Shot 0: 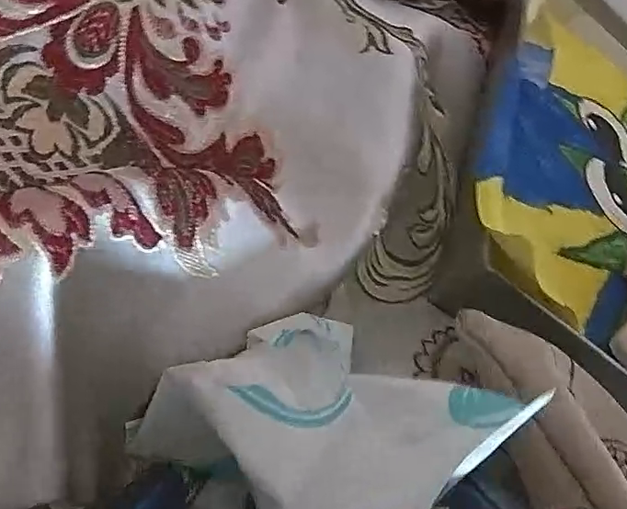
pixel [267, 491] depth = 11.5 cm
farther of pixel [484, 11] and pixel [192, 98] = Pixel [484, 11]
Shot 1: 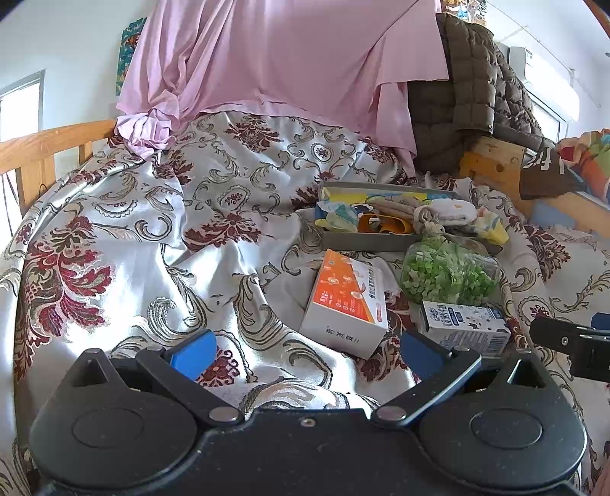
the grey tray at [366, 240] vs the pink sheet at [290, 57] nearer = The grey tray
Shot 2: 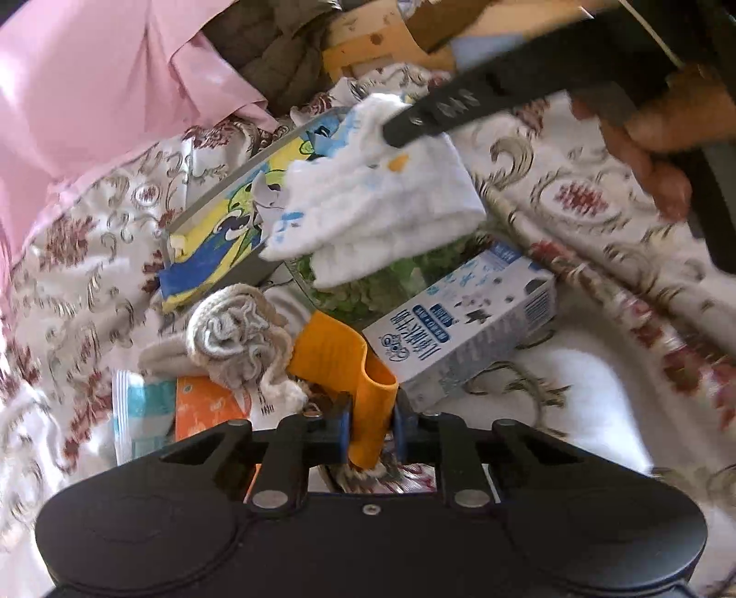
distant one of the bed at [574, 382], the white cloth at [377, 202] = The white cloth
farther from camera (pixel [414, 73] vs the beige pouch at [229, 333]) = Pixel [414, 73]
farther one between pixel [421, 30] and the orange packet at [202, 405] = Pixel [421, 30]
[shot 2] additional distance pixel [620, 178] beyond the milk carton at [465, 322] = 5.1 cm
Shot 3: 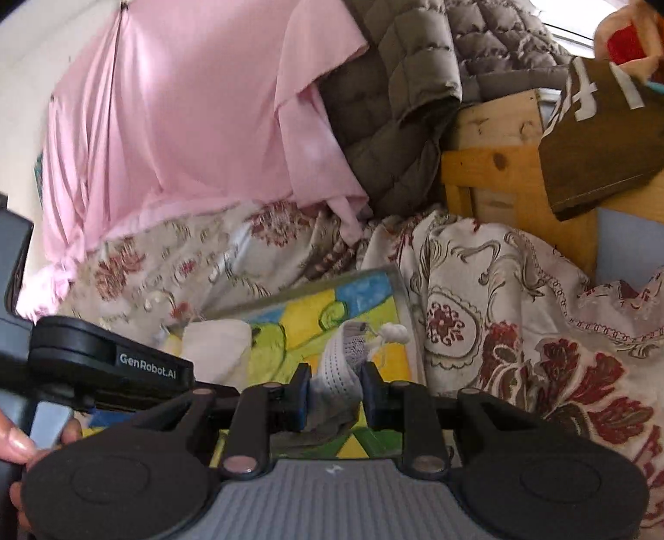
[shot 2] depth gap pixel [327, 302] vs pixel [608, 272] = 6.5 cm
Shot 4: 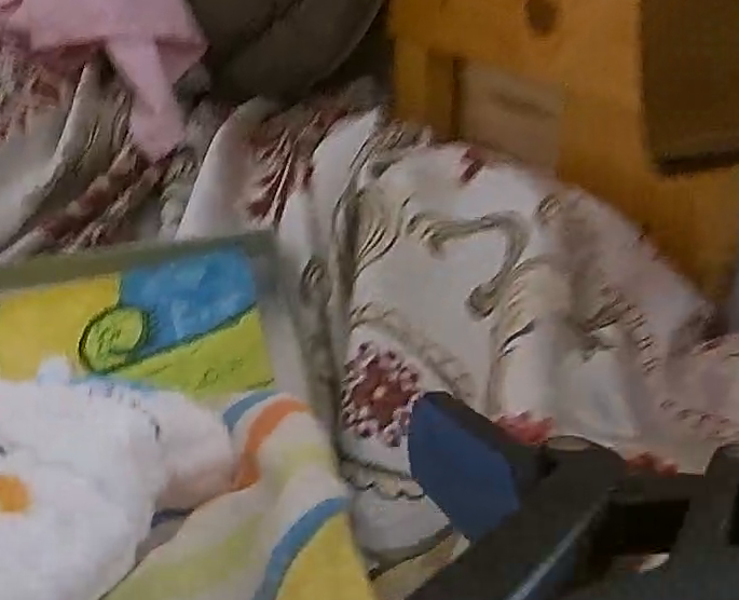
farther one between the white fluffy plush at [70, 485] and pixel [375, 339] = Pixel [375, 339]
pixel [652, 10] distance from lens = 32.8 cm
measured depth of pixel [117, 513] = 19.8 cm
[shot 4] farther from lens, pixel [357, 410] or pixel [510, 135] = Pixel [510, 135]
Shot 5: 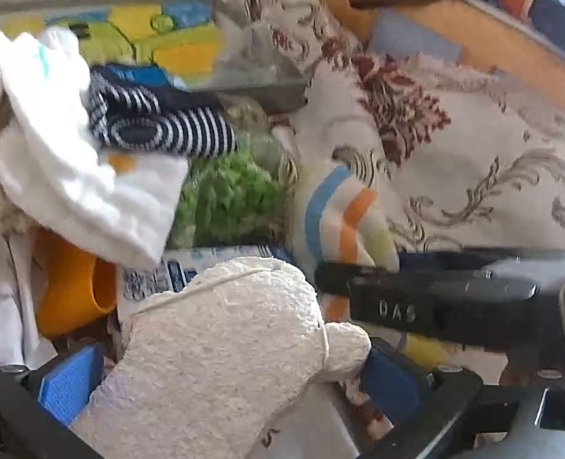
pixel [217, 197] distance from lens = 29.7 cm
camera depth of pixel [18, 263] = 19.5 cm
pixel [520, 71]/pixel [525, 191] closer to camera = Pixel [525, 191]
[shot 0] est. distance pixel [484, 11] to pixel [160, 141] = 25.2 cm
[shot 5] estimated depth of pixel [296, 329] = 12.7 cm
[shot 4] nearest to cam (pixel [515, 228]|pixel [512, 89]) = Pixel [515, 228]
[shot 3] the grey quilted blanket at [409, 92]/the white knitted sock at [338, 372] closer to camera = The white knitted sock
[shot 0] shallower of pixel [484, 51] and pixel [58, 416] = Pixel [58, 416]
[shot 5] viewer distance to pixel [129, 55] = 47.1 cm
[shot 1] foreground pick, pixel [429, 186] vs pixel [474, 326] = Pixel [474, 326]
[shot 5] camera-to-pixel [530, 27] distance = 47.6 cm
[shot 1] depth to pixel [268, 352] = 24.3 cm
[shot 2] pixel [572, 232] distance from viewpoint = 21.0 cm
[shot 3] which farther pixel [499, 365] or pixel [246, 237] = Pixel [246, 237]
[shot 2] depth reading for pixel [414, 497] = 6.1 cm
